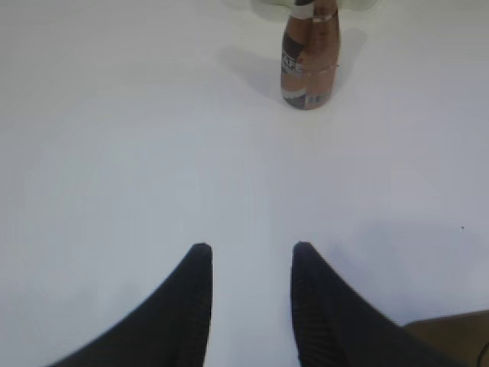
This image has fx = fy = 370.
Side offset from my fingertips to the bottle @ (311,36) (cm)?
6 cm right
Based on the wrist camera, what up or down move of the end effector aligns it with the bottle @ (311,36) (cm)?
6 cm up
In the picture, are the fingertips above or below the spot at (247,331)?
above
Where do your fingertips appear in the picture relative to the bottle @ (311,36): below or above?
below
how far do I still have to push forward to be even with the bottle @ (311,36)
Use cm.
26 cm
